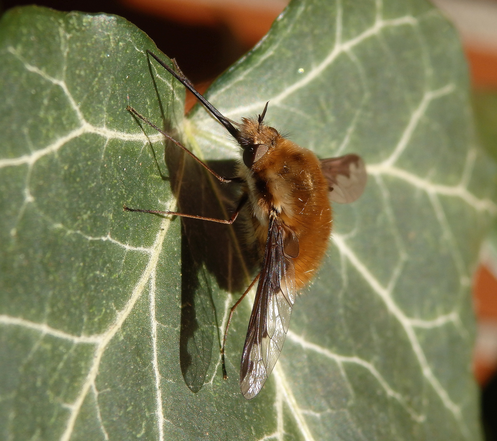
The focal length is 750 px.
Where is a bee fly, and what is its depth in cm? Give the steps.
Location: (275, 224)
Edges: (260, 388), (265, 107)
Size in pixels = √((265 - 260)² + (388 - 107)²) = 281 px
True size ≈ 1.7 cm
Depth = focal length × true size / size in pixels = 750 × 1.7 / 281 = 4.5 cm
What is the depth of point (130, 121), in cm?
3.9
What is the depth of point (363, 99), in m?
0.052
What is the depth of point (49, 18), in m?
0.036
